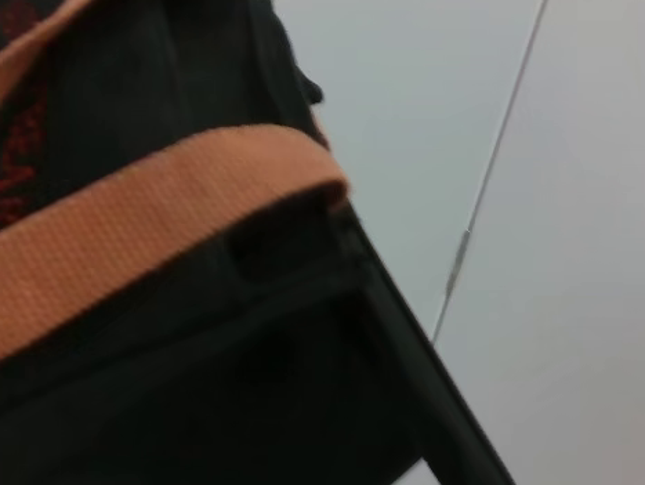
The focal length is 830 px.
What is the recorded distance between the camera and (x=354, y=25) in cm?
70.5

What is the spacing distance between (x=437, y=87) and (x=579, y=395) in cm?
25.5

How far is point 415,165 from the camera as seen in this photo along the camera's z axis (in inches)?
24.93

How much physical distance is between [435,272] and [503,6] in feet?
0.668

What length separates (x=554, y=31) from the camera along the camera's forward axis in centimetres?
58.6

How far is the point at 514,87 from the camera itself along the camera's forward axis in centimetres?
59.4

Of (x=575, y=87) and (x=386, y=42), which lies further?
(x=386, y=42)

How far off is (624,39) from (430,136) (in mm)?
153

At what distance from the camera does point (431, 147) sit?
0.628 meters

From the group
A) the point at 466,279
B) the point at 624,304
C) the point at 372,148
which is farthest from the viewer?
the point at 372,148

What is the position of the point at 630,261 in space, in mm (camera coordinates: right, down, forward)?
(194, 12, 521)

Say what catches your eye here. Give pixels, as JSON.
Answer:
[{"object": "orange-brown handle", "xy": [123, 231]}, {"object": "bag", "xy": [191, 467]}, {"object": "zipper strip", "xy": [467, 467]}]

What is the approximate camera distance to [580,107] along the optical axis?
0.562 meters

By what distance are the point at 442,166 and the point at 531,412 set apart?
0.190 meters

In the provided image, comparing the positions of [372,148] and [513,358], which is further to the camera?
[372,148]

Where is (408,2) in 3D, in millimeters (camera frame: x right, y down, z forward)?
(69, -193, 673)

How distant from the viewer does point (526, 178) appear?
22.61 inches

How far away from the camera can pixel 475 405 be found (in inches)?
22.20
